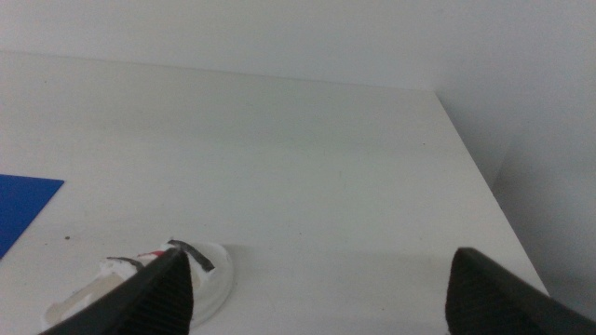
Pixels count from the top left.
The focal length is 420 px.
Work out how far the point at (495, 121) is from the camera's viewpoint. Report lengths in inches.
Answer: roughly 25.7 in
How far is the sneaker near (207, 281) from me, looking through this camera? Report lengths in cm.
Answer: roughly 28.7 cm
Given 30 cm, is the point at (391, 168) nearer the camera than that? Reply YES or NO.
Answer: NO
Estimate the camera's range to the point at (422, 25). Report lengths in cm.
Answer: roughly 57.4 cm
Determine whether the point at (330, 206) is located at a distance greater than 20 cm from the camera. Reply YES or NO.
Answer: YES
